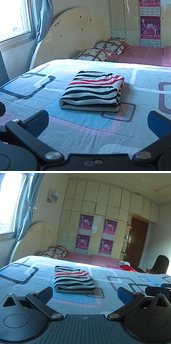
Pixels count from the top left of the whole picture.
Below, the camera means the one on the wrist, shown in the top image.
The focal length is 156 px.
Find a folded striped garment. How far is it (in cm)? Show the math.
Position in the image: (94, 93)
Endpoints: (65, 88), (121, 94)
Apparent size = √((121 - 65)² + (94 - 88)²) = 56 px
Physical size ≈ 21.5 cm
Distance from the camera = focal length × physical size / apparent size = 156 × 21.5 / 56 = 59.9 cm
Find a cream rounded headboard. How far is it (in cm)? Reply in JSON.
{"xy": [70, 32], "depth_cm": 174.4}
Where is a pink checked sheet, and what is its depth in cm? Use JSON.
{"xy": [144, 55], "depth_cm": 202.6}
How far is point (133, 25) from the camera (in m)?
2.879
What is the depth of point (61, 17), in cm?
155.8
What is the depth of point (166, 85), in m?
0.650
